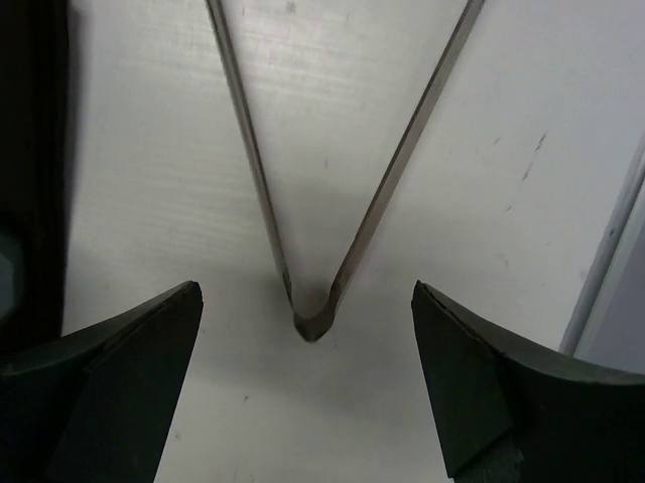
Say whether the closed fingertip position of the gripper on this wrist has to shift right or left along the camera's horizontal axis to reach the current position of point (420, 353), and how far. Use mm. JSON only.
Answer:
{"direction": "right", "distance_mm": 41}

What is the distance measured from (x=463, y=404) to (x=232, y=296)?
0.153m

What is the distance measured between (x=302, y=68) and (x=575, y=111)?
14.5cm

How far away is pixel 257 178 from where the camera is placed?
8.11 inches

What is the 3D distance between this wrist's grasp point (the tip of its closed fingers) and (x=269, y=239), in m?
0.073

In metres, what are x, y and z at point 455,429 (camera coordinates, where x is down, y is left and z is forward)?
(0.048, -0.035, 0.104)

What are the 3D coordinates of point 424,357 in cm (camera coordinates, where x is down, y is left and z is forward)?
(3.8, -3.5, 13.5)

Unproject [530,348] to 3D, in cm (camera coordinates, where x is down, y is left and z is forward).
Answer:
(2.2, -4.6, 8.7)

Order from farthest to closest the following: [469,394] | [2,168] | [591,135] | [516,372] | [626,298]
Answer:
[626,298], [591,135], [2,168], [469,394], [516,372]

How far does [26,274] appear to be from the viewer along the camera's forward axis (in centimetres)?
19.9

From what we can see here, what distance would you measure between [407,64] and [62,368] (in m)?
0.191

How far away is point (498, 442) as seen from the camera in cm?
7.9

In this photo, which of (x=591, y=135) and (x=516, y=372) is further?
(x=591, y=135)

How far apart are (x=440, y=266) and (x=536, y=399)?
163 mm

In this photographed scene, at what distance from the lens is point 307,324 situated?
230 mm

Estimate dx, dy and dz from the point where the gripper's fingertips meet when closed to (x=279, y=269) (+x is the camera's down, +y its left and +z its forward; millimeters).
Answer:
(-4, 18, 71)

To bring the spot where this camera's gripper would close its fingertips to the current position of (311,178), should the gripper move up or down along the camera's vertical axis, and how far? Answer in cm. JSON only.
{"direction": "up", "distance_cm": 5.3}

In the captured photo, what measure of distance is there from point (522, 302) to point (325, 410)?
0.449ft

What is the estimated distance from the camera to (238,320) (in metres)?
0.228

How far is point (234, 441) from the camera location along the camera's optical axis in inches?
9.82

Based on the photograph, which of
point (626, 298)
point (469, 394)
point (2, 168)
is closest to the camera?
point (469, 394)

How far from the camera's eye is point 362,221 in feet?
0.709

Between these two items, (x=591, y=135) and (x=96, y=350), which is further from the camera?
(x=591, y=135)

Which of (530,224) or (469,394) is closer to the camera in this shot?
(469,394)

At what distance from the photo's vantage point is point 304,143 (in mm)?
204

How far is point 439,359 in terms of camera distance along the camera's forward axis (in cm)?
11.7

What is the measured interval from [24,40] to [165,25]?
6.0 centimetres
